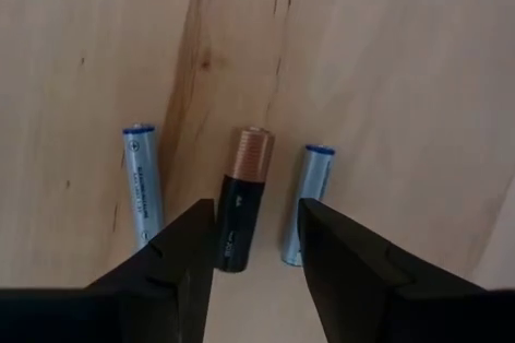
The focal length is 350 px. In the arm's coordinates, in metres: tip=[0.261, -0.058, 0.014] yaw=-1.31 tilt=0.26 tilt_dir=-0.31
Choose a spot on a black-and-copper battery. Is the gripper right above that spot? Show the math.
Black-and-copper battery: at (241, 207)
Spot straight below the gripper: (249, 209)
Gap right in the picture ≈ -0.003 m
Gap up in the picture ≈ 0.001 m
Picture right, in the arm's axes = (cos(yaw), sin(yaw)) = (cos(-1.31), sin(-1.31)) = (0.258, -0.966)
Picture up, in the arm's axes = (-sin(yaw), cos(yaw)) = (0.966, 0.258)
Move = gap right · picture right + gap up · picture up = -0.003 · (0.258, -0.966) + 0.001 · (0.966, 0.258) = (0.000, 0.003) m
New position = tip + move = (0.261, -0.058) + (0.000, 0.003) = (0.261, -0.055) m
Distance to move = √(0.000² + 0.003²) = 0.003 m
Lined up (within 0.02 m)? 0.003 < 0.02, so yes
